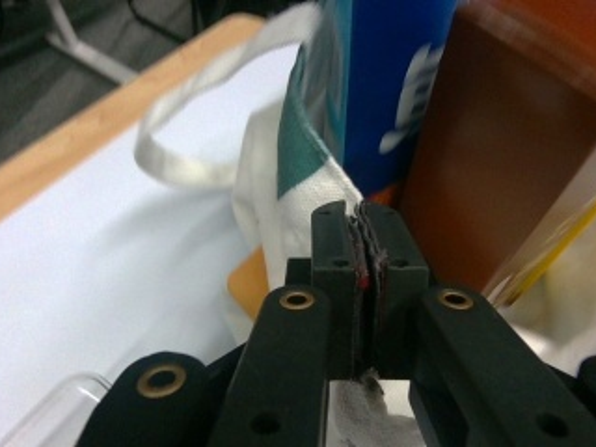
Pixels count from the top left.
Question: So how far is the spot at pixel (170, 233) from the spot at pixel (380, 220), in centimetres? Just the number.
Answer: 22

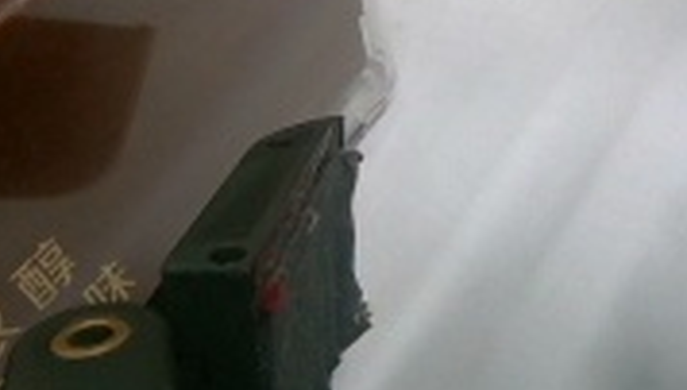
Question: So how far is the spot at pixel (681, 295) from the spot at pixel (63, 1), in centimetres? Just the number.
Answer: 9

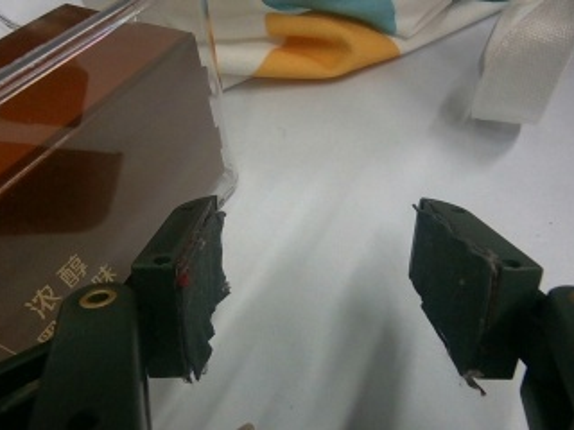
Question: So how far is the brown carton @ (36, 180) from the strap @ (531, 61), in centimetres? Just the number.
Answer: 15

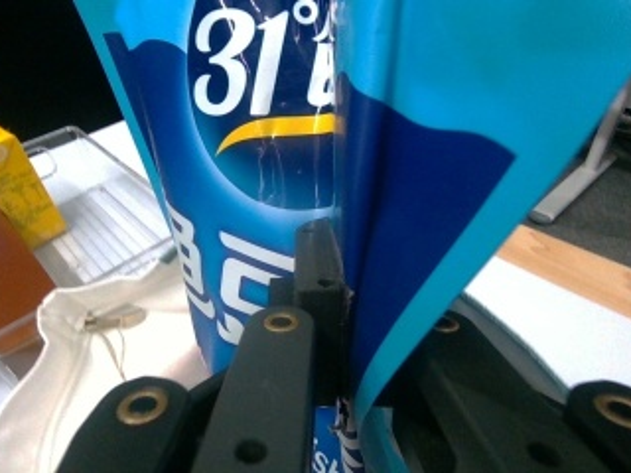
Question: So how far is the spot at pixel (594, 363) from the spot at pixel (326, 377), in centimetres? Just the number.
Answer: 28

